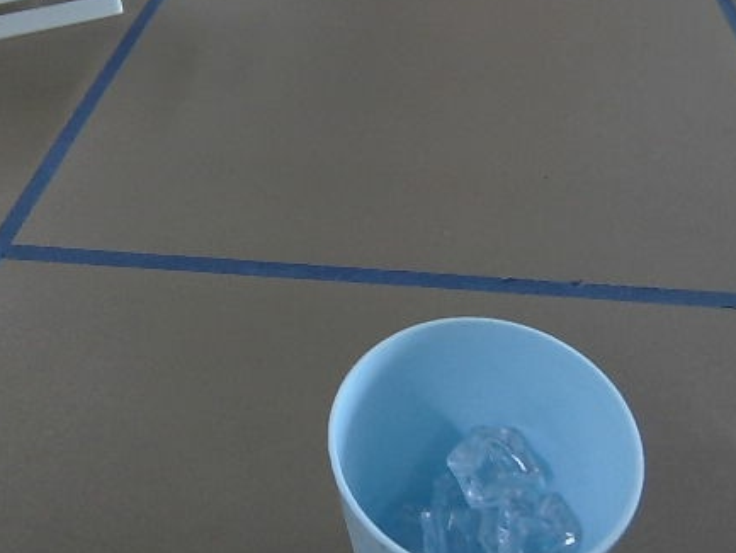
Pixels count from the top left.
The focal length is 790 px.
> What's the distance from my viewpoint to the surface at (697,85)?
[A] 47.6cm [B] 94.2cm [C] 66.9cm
A
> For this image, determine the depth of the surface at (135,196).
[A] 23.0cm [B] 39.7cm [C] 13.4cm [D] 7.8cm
B
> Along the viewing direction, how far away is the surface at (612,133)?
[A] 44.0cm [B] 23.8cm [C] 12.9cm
A
